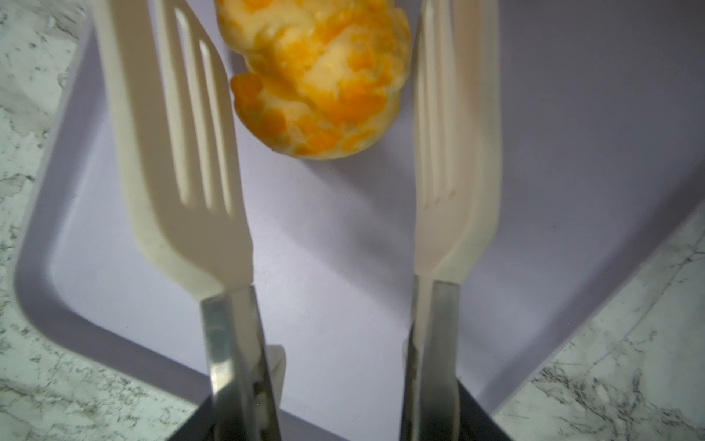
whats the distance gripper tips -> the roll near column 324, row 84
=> Estimated at 0.09 m.
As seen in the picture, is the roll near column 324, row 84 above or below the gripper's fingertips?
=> The roll near column 324, row 84 appears above the gripper's fingertips in the picture.
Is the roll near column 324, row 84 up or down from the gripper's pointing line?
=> Move up.
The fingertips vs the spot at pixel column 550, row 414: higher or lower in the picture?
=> In the picture, the fingertips appear higher than the spot at pixel column 550, row 414.
